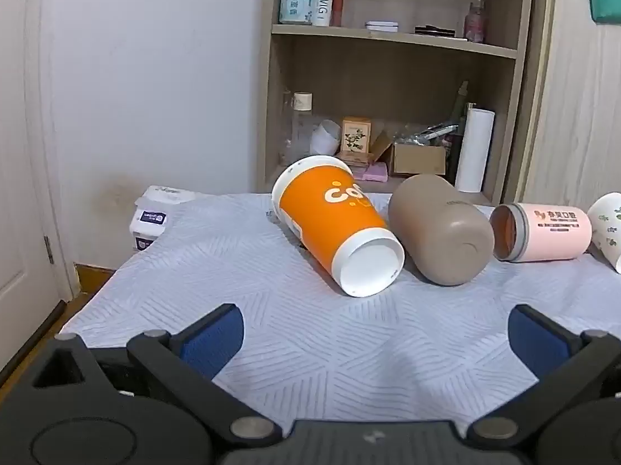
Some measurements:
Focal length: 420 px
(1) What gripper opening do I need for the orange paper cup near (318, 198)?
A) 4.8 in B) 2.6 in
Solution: B) 2.6 in
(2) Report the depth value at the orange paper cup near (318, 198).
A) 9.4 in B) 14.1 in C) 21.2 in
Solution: B) 14.1 in
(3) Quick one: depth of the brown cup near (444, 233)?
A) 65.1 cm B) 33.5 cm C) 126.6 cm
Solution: B) 33.5 cm
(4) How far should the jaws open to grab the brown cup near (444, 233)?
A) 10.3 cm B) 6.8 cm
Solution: B) 6.8 cm
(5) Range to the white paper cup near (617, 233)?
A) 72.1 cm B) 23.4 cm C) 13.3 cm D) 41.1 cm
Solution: D) 41.1 cm
